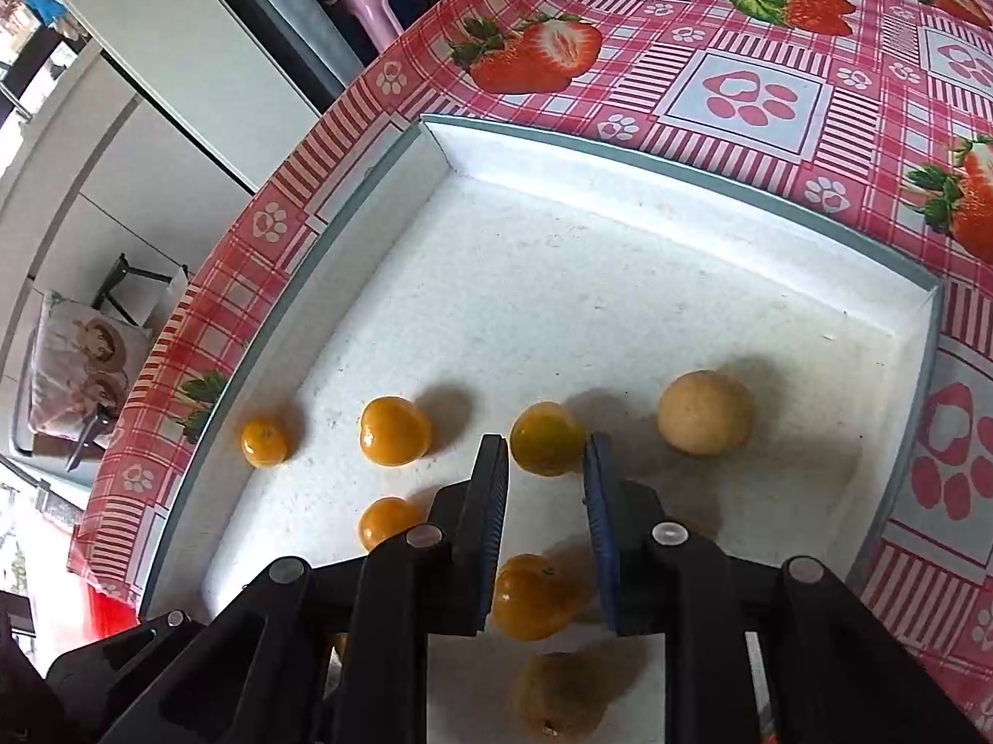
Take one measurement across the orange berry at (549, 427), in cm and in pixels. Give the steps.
Actual span ~ 2.2 cm
Opposite edges: (540, 476), (554, 401)
Span in the image = sqrt((554 - 540)**2 + (476 - 401)**2) = 76 px
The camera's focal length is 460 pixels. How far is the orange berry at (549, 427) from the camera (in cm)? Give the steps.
Distance = focal length * actual span / span in the image = 460 * 2.2 / 76 = 13.3 cm
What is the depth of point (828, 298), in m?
0.129
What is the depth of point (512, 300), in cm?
16.7
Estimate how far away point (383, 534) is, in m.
0.124
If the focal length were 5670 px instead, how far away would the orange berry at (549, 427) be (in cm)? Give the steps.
Distance = focal length * actual span / span in the image = 5670 * 2.2 / 76 = 164.1 cm
